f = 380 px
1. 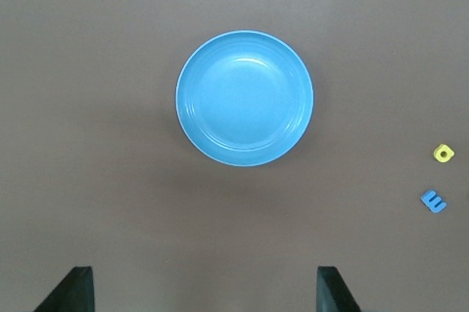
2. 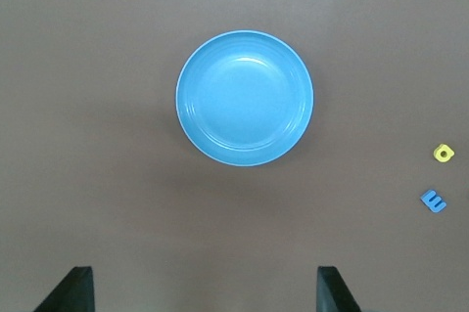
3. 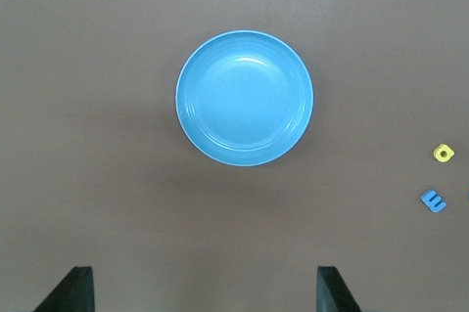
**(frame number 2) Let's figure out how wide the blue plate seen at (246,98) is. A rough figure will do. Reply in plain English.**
My estimate is 8 inches.

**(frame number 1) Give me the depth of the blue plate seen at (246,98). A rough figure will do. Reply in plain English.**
It's 22 inches away.

